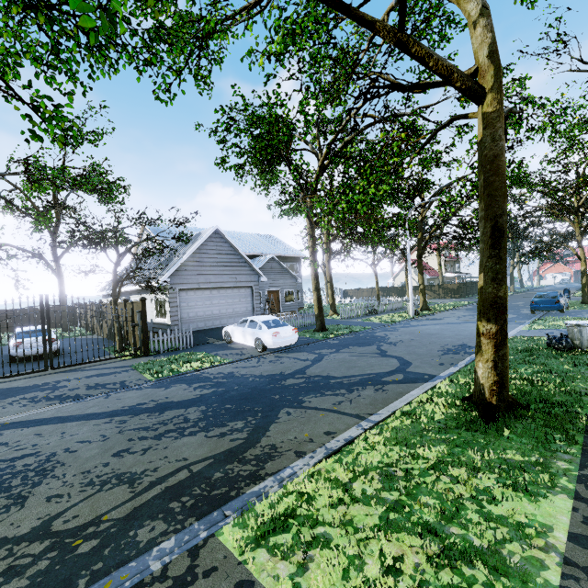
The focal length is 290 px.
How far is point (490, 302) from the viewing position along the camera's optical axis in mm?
5551

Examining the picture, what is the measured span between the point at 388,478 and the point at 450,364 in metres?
6.63

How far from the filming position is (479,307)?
5766mm

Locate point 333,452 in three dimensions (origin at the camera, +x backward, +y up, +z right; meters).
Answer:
(-4.77, -2.57, 0.65)

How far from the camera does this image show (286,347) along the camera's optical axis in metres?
13.9

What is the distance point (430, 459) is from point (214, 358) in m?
8.99

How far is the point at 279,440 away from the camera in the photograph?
5266 mm

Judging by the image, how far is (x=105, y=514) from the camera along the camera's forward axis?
3.71 meters

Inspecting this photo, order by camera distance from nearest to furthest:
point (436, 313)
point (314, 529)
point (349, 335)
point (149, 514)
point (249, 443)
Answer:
point (314, 529) < point (149, 514) < point (249, 443) < point (349, 335) < point (436, 313)

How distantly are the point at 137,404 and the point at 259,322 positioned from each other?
6.43 metres

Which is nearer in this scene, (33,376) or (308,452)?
(308,452)

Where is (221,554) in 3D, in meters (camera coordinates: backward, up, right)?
(-3.01, -2.67, -0.74)

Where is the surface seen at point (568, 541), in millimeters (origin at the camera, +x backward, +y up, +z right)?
(-2783, -2344, 2596)

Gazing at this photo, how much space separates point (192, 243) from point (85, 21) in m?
16.2

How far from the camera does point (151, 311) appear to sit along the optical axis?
59.9 feet

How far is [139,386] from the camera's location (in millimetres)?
9227

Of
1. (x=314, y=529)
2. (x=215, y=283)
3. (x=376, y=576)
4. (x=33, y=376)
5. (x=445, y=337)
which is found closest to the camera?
(x=376, y=576)

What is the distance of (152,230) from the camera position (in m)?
26.0

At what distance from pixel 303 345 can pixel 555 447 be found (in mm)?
10397

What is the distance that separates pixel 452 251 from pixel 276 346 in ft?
176

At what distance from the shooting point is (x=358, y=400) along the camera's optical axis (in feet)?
22.7

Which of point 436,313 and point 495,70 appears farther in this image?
point 436,313

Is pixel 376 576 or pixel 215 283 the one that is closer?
pixel 376 576
